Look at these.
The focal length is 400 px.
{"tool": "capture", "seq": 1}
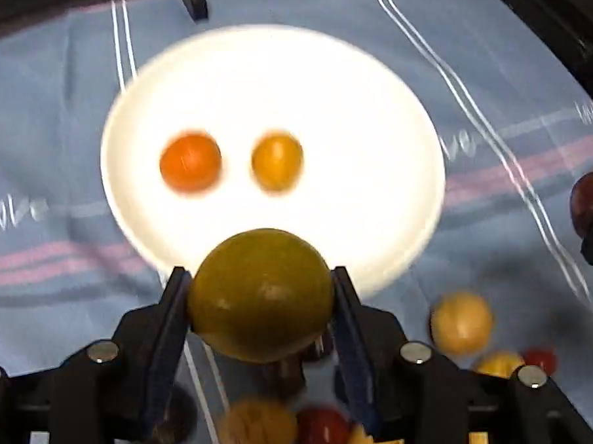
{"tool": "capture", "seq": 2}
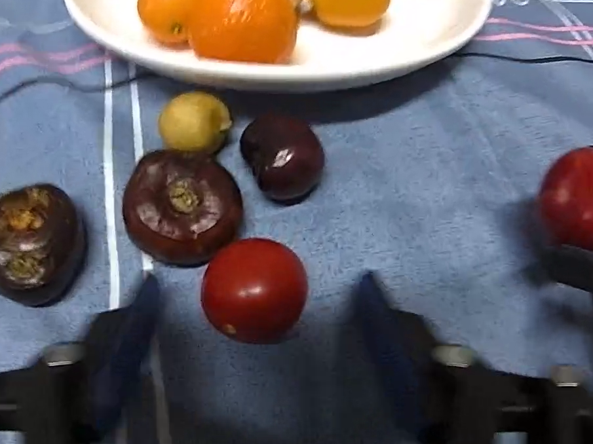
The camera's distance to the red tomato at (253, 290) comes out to 10.8 centimetres.
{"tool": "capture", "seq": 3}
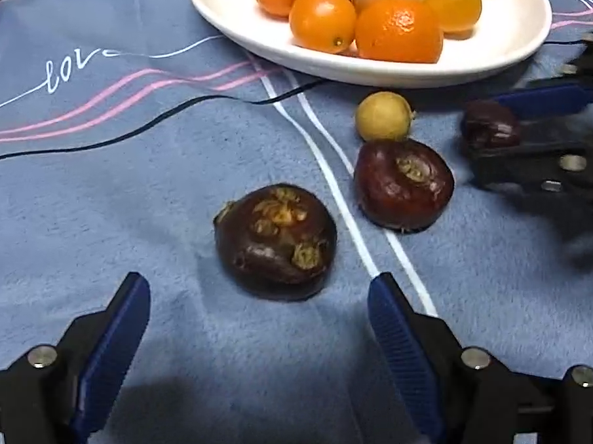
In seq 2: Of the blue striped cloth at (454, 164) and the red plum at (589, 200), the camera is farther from the blue striped cloth.
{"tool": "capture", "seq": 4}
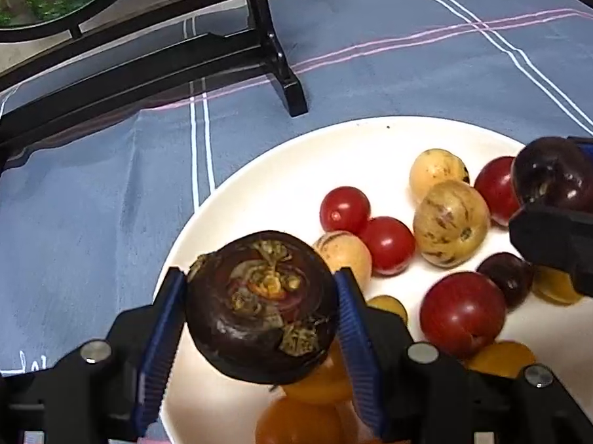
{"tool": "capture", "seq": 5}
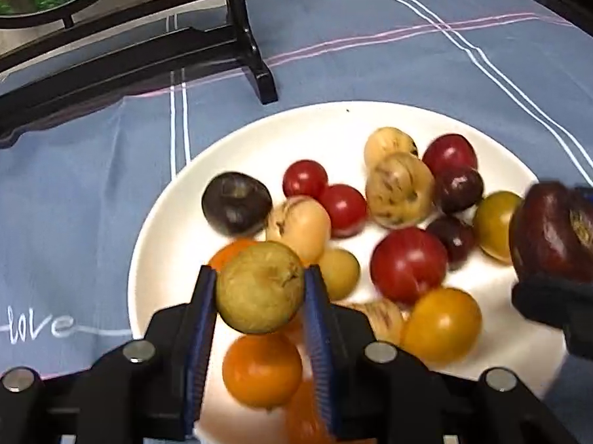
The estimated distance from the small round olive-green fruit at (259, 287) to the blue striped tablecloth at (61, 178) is 29.9 centimetres.
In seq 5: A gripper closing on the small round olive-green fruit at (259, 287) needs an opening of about 2.5 centimetres.
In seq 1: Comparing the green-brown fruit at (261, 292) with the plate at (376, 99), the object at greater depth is the plate.
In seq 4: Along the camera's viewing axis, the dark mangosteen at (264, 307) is 10.0 centimetres out.
